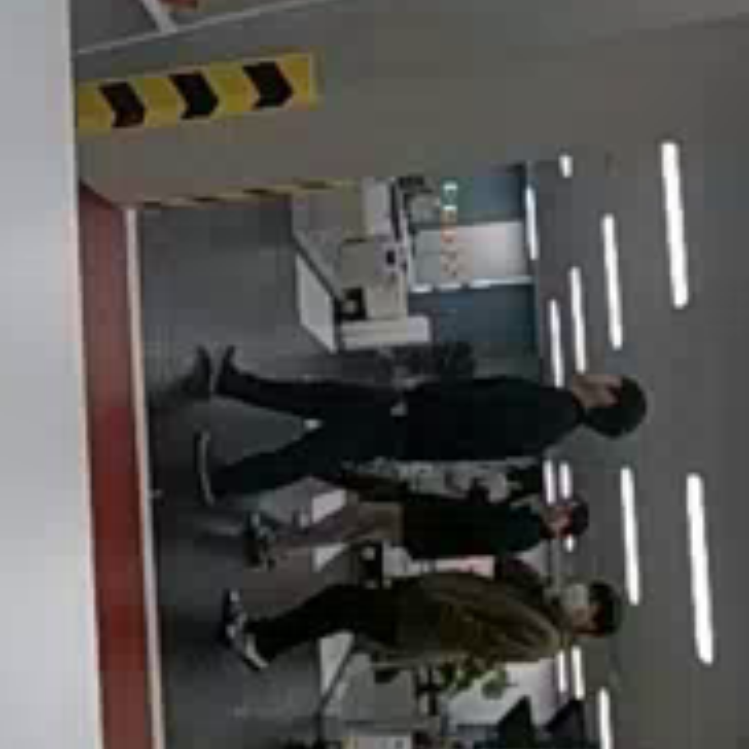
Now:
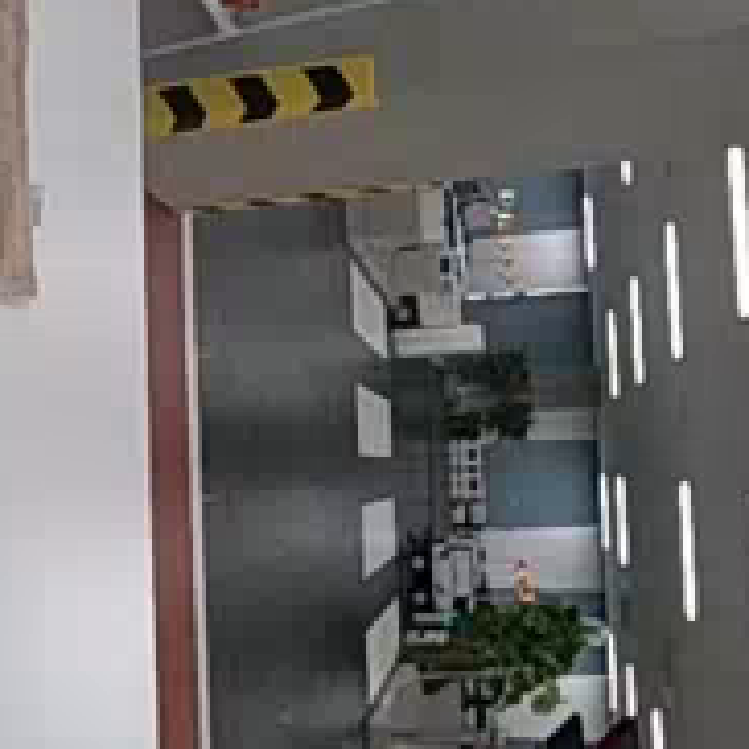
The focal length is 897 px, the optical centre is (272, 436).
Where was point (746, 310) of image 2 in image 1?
[681, 300]
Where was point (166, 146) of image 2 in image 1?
[107, 142]
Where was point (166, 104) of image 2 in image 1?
[106, 100]
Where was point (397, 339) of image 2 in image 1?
[344, 332]
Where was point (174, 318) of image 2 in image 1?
[120, 315]
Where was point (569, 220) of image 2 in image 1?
[512, 211]
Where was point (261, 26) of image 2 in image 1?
[199, 24]
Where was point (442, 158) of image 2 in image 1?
[381, 155]
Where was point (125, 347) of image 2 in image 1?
[60, 351]
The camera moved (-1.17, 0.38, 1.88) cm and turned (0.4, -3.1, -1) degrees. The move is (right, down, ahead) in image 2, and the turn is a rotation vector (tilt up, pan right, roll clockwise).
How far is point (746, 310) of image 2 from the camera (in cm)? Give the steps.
Match in image 1: (681, 300)
Lens distortion: small
With the camera's turn undone = (681, 300) rotated by (-0.4, 3.1, 1) degrees = (743, 311)
Disparity in x = 743 − 746 = -3 px, too small to triangulate
Depth by eye ≈ 601.9 cm
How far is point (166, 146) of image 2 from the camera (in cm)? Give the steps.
Match in image 1: (107, 142)
Lens distortion: small
With the camera's turn undone = (107, 142) rotated by (-0.4, 3.1, 1) degrees = (162, 149)
Disparity in x = 162 − 166 = -4 px, too small to triangulate
Depth by eye ≈ 246.9 cm
